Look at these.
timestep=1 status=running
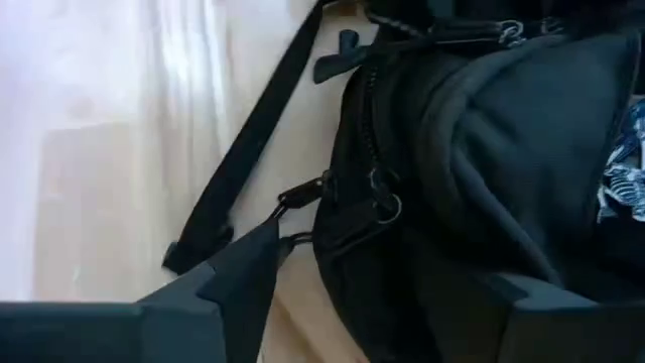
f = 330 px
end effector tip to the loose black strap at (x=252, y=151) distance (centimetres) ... 7.8
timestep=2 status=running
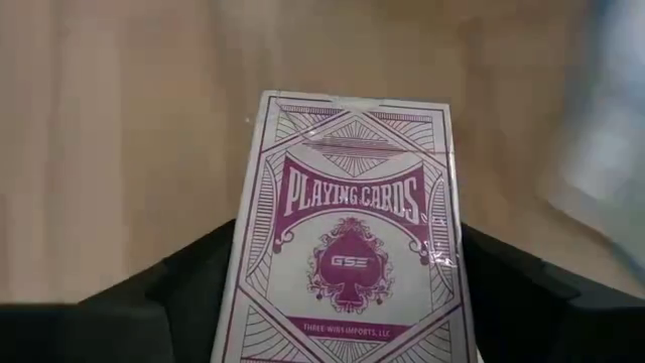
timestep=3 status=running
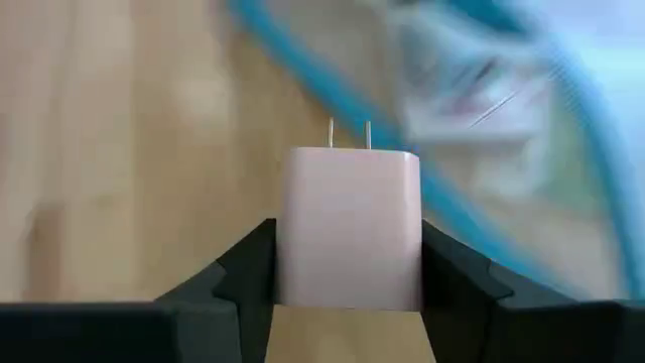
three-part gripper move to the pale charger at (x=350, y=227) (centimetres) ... 0.3 left, 1.5 up and 2.0 back
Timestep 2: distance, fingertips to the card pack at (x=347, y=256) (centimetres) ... 2.5
